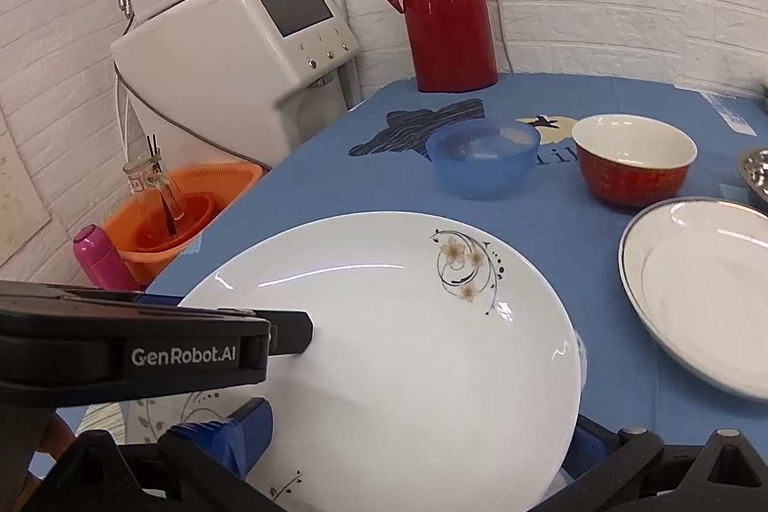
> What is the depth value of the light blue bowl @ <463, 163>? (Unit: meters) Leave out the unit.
0.323
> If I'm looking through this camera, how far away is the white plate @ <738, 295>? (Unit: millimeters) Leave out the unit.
221
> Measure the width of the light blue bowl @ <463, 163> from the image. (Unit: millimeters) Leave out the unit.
87
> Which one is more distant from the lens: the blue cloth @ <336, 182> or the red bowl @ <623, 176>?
blue cloth
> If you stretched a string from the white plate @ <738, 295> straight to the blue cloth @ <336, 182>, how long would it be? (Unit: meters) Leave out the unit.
0.382
